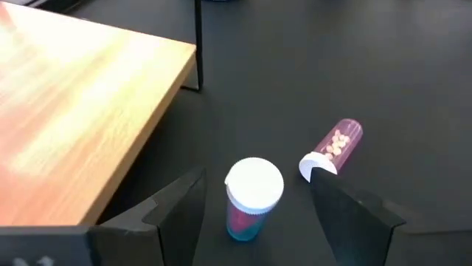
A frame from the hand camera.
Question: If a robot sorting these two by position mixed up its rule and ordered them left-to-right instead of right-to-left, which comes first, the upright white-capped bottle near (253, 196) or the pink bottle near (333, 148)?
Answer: the upright white-capped bottle

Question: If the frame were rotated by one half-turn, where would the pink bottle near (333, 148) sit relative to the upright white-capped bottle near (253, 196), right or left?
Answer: left

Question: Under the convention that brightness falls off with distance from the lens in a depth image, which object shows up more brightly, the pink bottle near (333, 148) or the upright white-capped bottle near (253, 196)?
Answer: the upright white-capped bottle

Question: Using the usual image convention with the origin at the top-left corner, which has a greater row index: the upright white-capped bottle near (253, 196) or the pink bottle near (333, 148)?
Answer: the upright white-capped bottle

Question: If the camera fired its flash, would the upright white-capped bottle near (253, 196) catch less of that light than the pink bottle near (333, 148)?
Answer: no

